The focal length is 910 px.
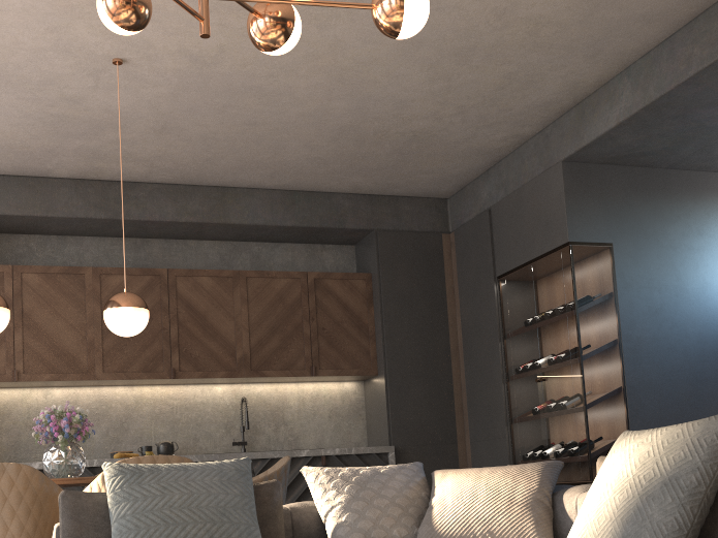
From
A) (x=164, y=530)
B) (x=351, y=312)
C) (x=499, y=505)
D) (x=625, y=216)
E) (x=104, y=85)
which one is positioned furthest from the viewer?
(x=351, y=312)

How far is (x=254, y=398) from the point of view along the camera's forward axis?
7457mm

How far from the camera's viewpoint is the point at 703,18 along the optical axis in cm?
512

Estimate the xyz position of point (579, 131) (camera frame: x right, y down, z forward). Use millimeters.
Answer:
(1441, -888, 6170)

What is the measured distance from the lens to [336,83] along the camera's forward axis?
5658 mm

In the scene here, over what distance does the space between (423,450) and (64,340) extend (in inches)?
115

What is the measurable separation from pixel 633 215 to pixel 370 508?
12.8 ft

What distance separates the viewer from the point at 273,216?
24.2 ft

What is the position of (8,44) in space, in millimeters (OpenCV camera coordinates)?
(-1837, -1164, 4953)

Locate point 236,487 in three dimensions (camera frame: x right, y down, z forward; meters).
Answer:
(-0.43, 0.76, 3.09)

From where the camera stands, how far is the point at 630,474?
96.0 inches

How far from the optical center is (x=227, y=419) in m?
7.33

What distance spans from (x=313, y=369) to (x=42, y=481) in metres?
3.69

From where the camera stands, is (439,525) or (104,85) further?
(104,85)

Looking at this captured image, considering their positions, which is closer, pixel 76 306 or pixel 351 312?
pixel 76 306

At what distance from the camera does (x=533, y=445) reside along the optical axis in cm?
653

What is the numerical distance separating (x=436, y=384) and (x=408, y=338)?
0.45m

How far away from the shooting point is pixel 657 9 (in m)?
5.07

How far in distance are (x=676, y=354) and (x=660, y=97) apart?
1.85 meters

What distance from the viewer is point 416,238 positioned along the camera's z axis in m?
7.76

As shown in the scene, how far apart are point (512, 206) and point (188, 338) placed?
2664 mm

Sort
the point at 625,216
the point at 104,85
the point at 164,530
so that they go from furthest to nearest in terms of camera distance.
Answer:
1. the point at 625,216
2. the point at 104,85
3. the point at 164,530

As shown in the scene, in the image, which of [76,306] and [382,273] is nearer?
[76,306]
